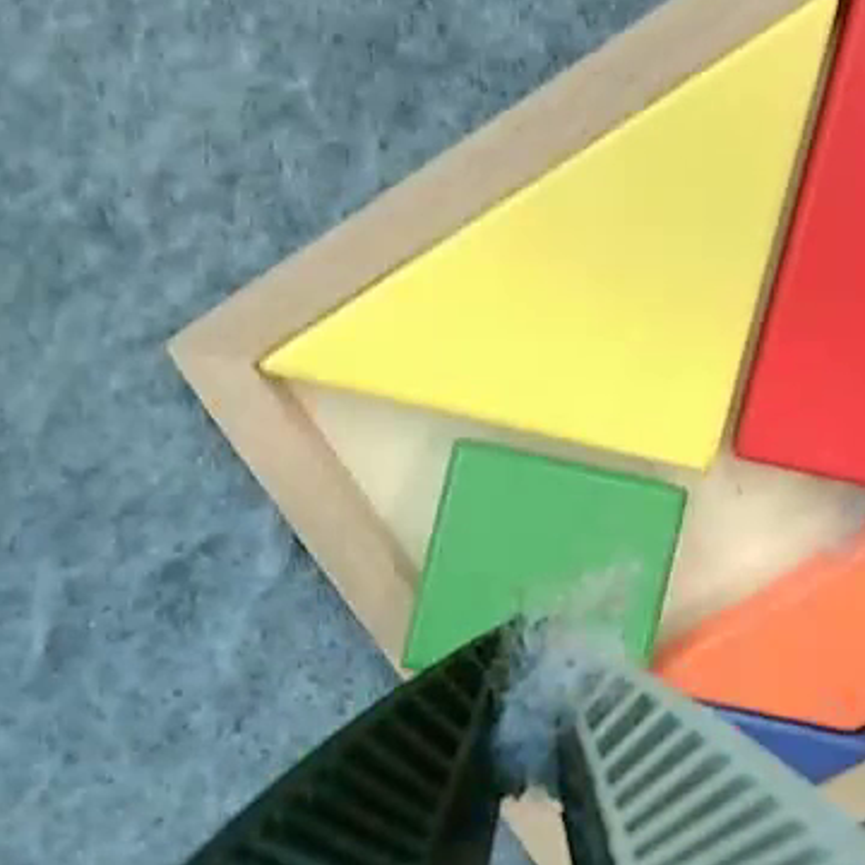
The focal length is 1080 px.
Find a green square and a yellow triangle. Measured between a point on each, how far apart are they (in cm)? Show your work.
Green square: at (529, 525), depth ≈ 16.0 cm
Yellow triangle: at (582, 315), depth ≈ 15.3 cm
Difference in the image plane ≈ 3.1 cm
Depth difference = 16.0 - 15.3 = 0.7 cm
Total distance = √(difference in the image plane² + depth difference²) = √(3.1² + 0.7²) = 3.2 cm
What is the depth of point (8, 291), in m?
0.166
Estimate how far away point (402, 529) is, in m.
0.170
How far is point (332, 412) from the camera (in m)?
0.164
